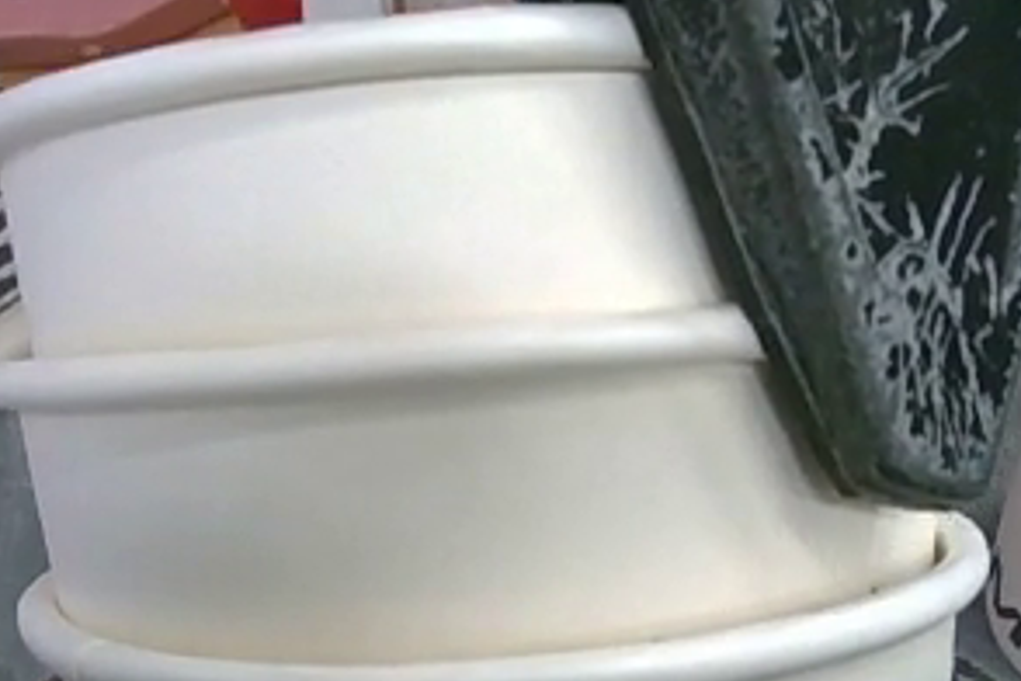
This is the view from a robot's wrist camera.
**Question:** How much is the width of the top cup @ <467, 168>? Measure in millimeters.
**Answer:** I'd put it at 18 millimetres.

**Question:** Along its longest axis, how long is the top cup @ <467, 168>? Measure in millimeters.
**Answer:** Best guess, 45 millimetres.

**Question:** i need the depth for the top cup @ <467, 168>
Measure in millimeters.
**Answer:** Looks like 80 millimetres.

